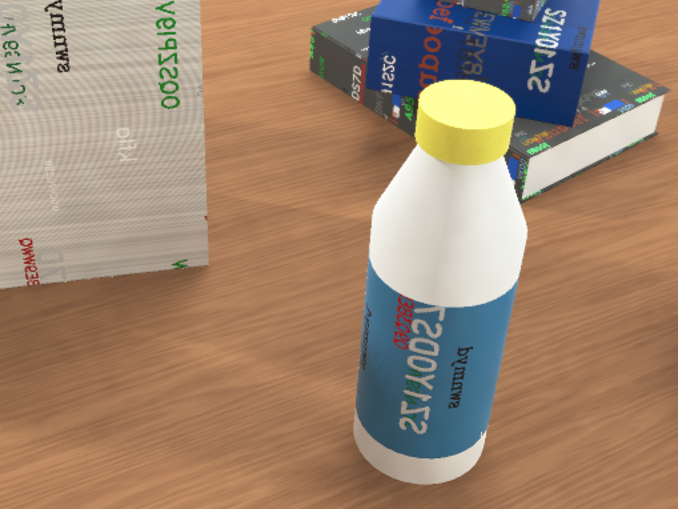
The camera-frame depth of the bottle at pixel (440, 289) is 34 centimeters.
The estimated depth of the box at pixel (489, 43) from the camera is 54 centimeters.
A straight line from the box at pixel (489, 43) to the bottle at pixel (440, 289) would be 24 centimeters long.
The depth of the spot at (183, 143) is 45 centimeters.
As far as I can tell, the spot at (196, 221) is 48 centimeters from the camera.
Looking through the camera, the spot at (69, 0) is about 40 centimeters away.
